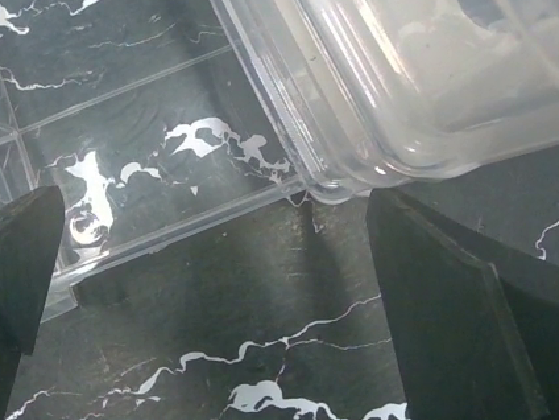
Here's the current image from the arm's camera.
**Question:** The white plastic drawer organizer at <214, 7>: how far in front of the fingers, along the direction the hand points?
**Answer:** Approx. 0.119 meters.

